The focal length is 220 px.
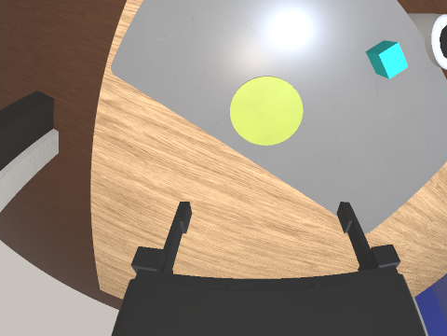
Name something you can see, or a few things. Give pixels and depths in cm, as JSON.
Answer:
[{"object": "block", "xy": [387, 59], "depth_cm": 19.3}, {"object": "coaster", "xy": [267, 110], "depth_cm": 28.3}]

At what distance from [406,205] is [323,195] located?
22.0 cm

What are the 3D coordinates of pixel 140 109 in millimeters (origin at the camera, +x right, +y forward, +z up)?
(-123, 303, 84)

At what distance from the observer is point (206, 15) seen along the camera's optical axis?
226 mm

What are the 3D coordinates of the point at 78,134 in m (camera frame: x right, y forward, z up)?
(-1.018, 1.307, 0.225)

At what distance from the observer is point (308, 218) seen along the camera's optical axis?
0.390 meters

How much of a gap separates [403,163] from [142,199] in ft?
1.603

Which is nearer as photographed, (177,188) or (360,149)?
(360,149)

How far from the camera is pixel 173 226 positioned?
116 mm

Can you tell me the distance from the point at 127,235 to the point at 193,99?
1.186ft

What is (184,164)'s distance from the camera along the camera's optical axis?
1.144 ft

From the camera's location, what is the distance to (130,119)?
314 millimetres

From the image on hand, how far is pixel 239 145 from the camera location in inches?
12.65

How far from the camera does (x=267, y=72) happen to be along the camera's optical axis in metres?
0.259

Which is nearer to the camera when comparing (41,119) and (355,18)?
(355,18)

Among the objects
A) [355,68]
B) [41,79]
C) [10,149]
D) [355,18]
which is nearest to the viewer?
[355,18]

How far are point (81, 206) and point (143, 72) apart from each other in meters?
1.918

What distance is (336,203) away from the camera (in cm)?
36.6
